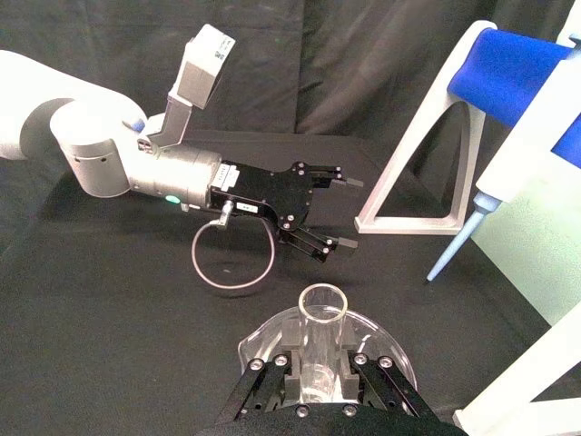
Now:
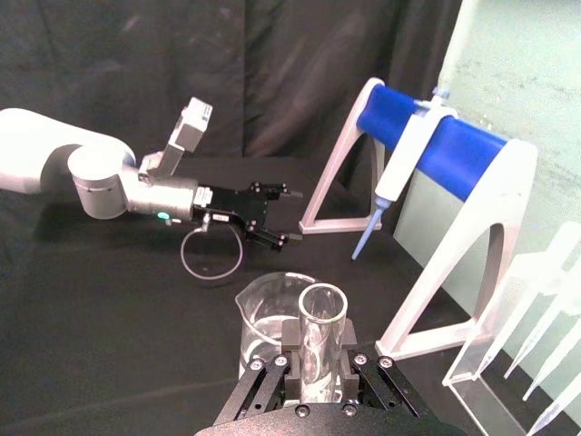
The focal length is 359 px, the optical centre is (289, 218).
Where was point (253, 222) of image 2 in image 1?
[290, 217]
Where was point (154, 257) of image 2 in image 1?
[168, 249]
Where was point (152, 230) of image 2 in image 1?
[173, 214]
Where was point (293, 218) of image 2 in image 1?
[349, 214]
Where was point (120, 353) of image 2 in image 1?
[93, 383]
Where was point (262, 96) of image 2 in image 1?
[323, 60]
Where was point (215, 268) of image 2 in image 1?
[240, 272]
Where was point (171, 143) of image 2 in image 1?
[172, 94]
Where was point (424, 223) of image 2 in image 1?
[513, 229]
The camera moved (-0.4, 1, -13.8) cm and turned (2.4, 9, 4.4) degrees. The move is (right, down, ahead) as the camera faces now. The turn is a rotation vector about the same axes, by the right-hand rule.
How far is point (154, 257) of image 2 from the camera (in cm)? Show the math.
Same point in image 1: (168, 249)
Lens distortion: small
Without the rotation = (168, 249) rotated by (-2.4, -9, -4.4) degrees = (104, 279)
Parallax in x = 104 - 154 = -50 px
Pixels from centre = 104 - 289 = -185 px
Depth = (focal length * move right - pixels from centre * move ahead) / parallax = (359 * (-0.4) - (-185) * (-13.8)) / (-50) = (-143.6 - 2553) / (-50) = -2696.6 / (-50) = 53.9 cm
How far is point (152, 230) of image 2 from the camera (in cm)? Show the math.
Same point in image 1: (173, 214)
Lens distortion: small
Without the rotation = (173, 214) rotated by (-2.4, -9, -4.4) degrees = (107, 241)
Parallax in x = 107 - 152 = -45 px
Pixels from centre = 107 - 289 = -182 px
Depth = (focal length * move right - pixels from centre * move ahead) / parallax = (359 * (-0.4) - (-182) * (-13.8)) / (-45) = (-143.6 - 2511.6) / (-45) = -2655.2 / (-45) = 59.0 cm
